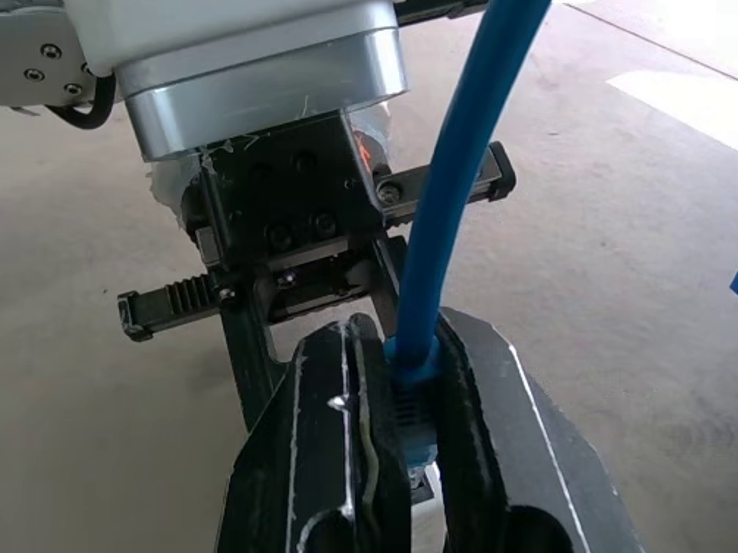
<question>Give me the depth of the point at (x=349, y=276). Use centimetres.</question>
<answer>Roughly 13.6 cm.</answer>
<question>Give me the depth of the point at (x=178, y=313). Use centimetres.</question>
<answer>Roughly 15.0 cm.</answer>
<question>Give me the depth of the point at (x=614, y=292). Use centimetres.</question>
<answer>Roughly 17.3 cm.</answer>
